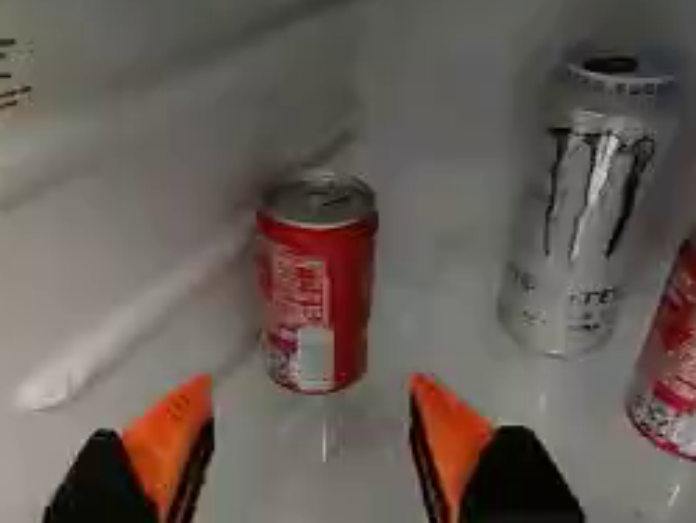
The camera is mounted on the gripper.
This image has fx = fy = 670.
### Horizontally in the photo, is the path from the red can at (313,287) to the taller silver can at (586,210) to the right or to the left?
right

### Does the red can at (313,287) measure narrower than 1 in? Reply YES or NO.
NO

